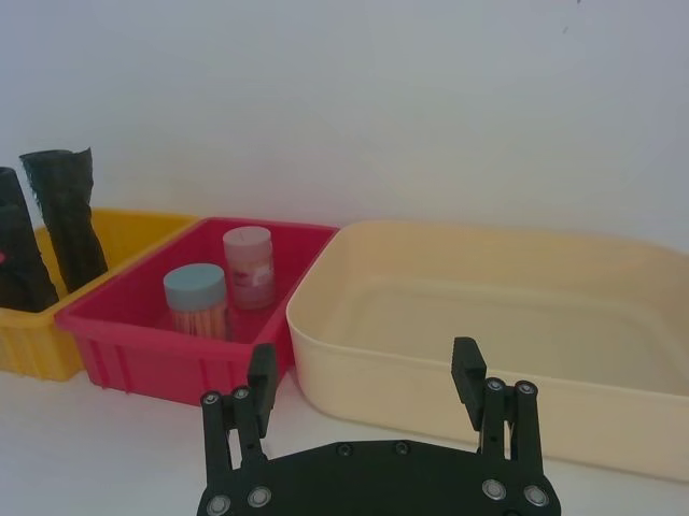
### What's the distance from my viewpoint to the surface at (x=488, y=327)?
Around 42.0 centimetres.

### What's the as-the-crow-flies distance from the surface at (x=488, y=327) to the surface at (x=297, y=97)?
33.2 centimetres

### Tell me how far into the scene the surface at (x=447, y=101) sits, measured from the camera.
Roughly 44.5 centimetres from the viewpoint.

### Can you tell how far the surface at (x=146, y=426) is from the camera?
Close to 32.0 centimetres.

### In this image, is the surface at (x=652, y=40) over 20 centimetres away from the camera?
yes

### Please tell me the depth of the surface at (x=567, y=497) as seen from the camera.
26.1 centimetres or so.

### hey which is further back, the surface at (x=297, y=97) or the surface at (x=605, y=138)
the surface at (x=297, y=97)

### Give me the direct distance from the surface at (x=146, y=426) to the surface at (x=652, y=40).
Roughly 54.2 centimetres.

